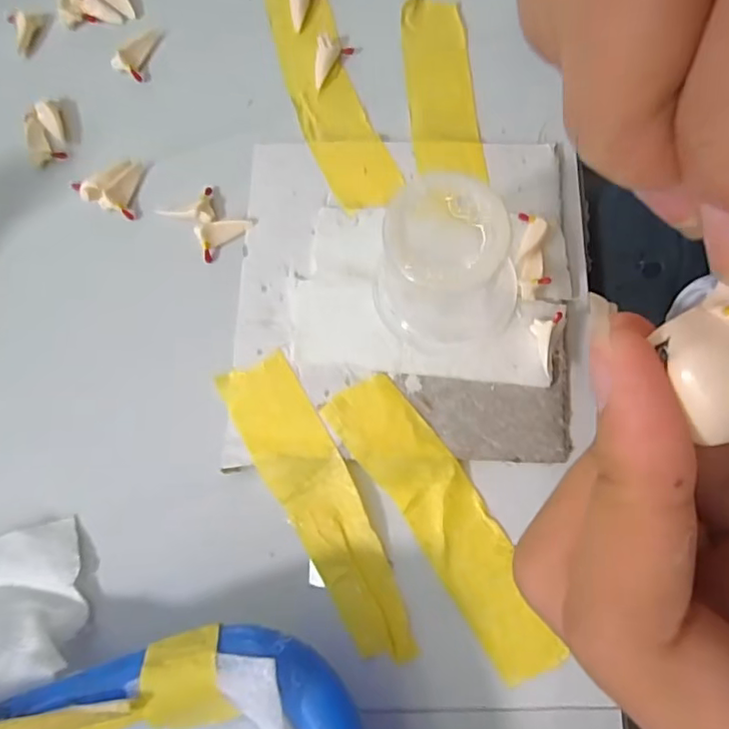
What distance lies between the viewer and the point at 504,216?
4.68 inches

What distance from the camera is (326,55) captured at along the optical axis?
0.580ft

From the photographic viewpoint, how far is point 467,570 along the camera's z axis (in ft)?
0.468

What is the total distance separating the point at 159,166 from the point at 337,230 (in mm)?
60

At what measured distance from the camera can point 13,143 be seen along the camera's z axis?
0.190 m

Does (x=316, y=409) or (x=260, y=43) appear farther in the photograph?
(x=260, y=43)

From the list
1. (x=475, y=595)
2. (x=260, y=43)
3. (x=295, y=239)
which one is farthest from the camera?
(x=260, y=43)

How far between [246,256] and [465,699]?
0.428 feet

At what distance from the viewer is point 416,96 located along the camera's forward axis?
17.2 centimetres

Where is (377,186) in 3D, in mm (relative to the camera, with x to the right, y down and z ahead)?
(5, -51, 165)

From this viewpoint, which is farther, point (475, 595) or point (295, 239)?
point (295, 239)

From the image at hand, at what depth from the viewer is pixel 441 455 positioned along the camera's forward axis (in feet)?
0.482

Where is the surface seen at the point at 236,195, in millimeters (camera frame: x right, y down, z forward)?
(-36, -50, 174)

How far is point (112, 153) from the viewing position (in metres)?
0.185

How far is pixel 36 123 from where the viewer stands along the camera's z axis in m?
0.186

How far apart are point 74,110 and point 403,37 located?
0.104 meters

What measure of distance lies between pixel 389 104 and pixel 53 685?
171mm

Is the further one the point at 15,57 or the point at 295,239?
the point at 15,57

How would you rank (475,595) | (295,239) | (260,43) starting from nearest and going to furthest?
(475,595), (295,239), (260,43)

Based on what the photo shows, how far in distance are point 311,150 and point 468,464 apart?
0.102 metres

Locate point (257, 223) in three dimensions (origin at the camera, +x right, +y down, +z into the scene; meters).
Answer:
(-0.029, -0.040, 0.170)

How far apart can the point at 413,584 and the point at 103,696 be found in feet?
0.225

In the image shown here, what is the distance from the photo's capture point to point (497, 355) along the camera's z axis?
14.9 centimetres
